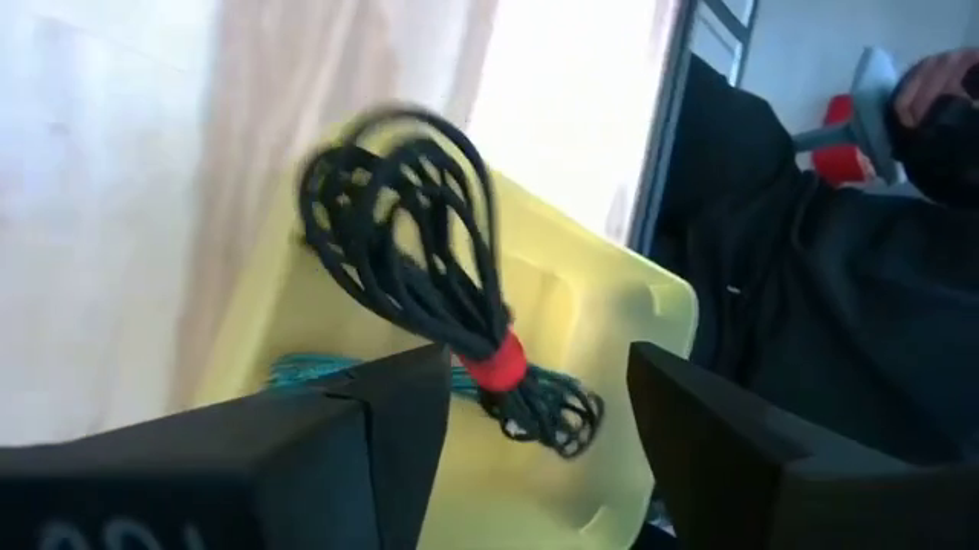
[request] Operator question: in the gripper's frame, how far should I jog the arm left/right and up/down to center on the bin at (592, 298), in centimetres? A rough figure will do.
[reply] 4 cm to the right; 4 cm down.
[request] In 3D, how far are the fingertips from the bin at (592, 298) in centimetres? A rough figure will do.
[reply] Around 16 cm.
